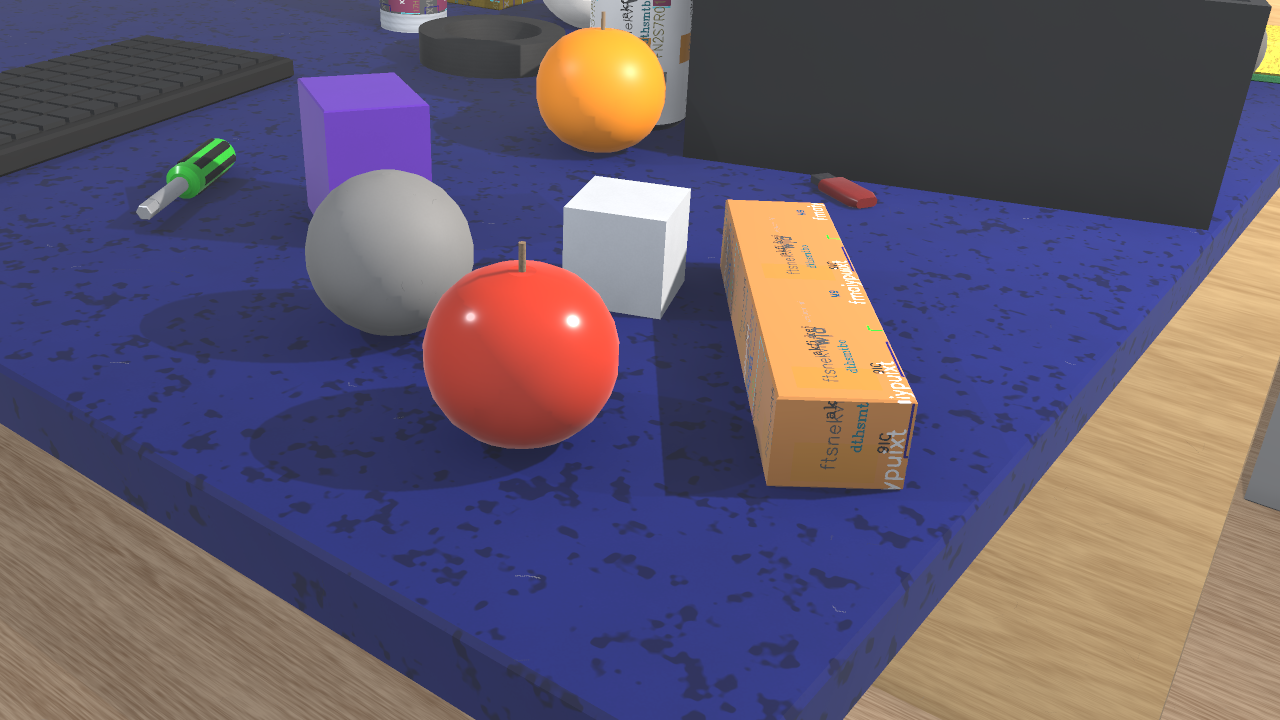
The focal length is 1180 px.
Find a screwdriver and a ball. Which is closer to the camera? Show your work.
Screwdriver: pixel (191, 175), depth ≈ 60.7 cm
Ball: pixel (387, 251), depth ≈ 44.6 cm
Depths: 44.6 < 60.7
Closer to the camera: ball
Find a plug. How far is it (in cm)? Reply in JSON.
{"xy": [844, 190], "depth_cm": 65.8}
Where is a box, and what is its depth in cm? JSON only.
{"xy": [812, 352], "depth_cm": 41.3}
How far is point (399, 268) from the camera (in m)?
0.448
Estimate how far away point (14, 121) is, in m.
0.667
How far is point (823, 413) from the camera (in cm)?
38.6
